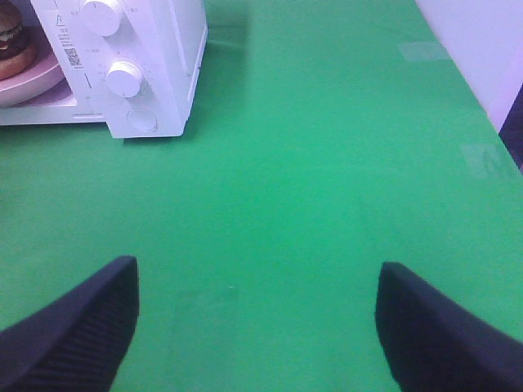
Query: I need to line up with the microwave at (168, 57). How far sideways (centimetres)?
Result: I'd say 9.6 cm to the left.
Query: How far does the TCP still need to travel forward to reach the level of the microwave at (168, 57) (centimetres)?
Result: Roughly 37.5 cm ahead of the tips.
